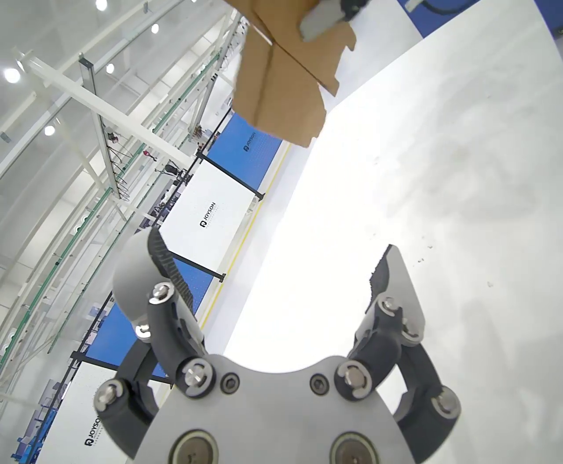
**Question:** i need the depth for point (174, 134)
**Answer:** 16.8ft

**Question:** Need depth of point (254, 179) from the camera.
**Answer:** 11.2ft

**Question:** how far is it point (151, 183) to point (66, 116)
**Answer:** 6.0ft

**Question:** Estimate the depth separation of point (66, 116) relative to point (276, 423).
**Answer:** 10.8ft

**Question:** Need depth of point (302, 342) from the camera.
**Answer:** 1.1ft

